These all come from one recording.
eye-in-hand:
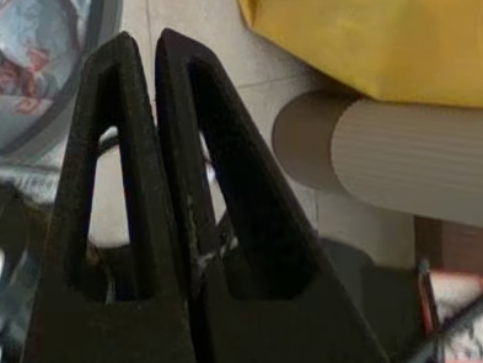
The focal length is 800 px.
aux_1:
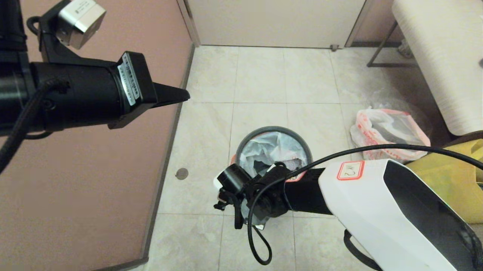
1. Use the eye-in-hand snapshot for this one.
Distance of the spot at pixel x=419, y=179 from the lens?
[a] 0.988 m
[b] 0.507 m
[a]
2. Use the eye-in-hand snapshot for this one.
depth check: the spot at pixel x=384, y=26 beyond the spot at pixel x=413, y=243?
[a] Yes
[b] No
[b]
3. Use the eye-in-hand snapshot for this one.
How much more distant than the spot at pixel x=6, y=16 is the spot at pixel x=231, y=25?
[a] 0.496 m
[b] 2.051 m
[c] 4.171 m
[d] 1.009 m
[a]
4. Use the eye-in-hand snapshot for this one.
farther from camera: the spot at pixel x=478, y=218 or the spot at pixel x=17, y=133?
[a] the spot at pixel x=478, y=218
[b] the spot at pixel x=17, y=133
[a]
